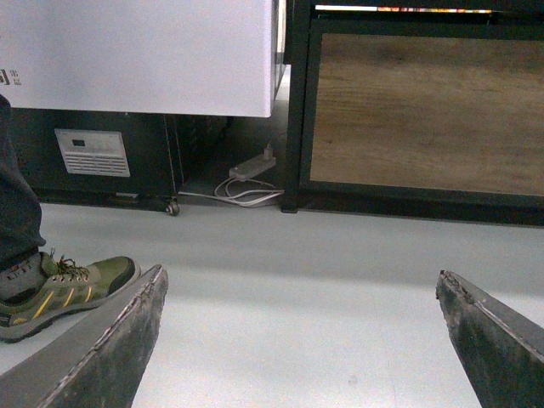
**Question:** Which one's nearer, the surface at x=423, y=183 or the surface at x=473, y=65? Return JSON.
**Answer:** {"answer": "surface at x=473, y=65"}

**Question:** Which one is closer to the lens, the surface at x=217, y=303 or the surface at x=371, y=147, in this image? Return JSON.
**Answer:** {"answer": "surface at x=217, y=303"}

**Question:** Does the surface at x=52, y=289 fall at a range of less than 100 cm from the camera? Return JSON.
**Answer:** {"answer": true}

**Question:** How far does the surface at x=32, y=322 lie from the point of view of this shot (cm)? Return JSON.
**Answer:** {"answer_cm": 67.3}

